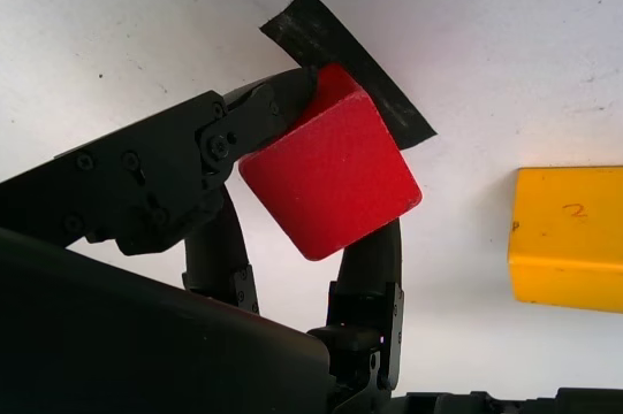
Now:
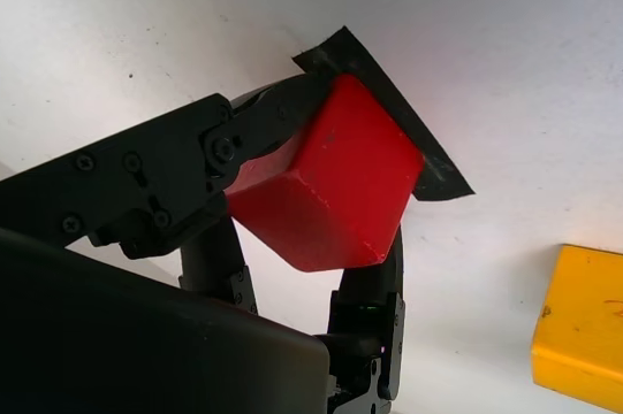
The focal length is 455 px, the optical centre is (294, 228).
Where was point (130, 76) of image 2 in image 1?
[100, 76]
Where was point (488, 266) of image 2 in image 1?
[458, 208]
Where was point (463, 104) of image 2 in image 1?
[417, 45]
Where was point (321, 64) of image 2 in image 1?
[287, 29]
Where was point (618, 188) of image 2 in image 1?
[557, 101]
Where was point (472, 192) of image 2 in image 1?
[434, 133]
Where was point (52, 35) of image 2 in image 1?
[17, 46]
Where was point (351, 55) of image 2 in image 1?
[314, 15]
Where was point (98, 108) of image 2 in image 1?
[67, 118]
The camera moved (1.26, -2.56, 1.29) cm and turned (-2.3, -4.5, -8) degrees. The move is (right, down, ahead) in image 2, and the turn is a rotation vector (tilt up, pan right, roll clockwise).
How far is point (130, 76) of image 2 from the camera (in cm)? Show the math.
In image 1: (100, 76)
Lens distortion: small
Without the rotation = (100, 76) rotated by (2.3, 4.5, 8) degrees = (162, 37)
Disparity in y = 37 - 76 = -39 px
Pixels from centre = 37 - 228 = -191 px
Depth = (focal length * move down - pixels from centre * move ahead) / disparity = (455 * (-2.56) - (-191) * 1.29) / (-39) = (-1164.8 - (-246.39)) / (-39) = -918.41 / (-39) = 23.5 cm
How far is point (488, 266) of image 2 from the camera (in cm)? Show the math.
In image 1: (458, 208)
Lens distortion: small
Without the rotation = (458, 208) rotated by (2.3, 4.5, 8) degrees = (502, 215)
Disparity in y = 215 - 266 = -51 px
Pixels from centre = 215 - 228 = -13 px
Depth = (focal length * move down - pixels from centre * move ahead) / disparity = (455 * (-2.56) - (-13) * 1.29) / (-51) = (-1164.8 - (-16.77)) / (-51) = -1148.03 / (-51) = 22.5 cm
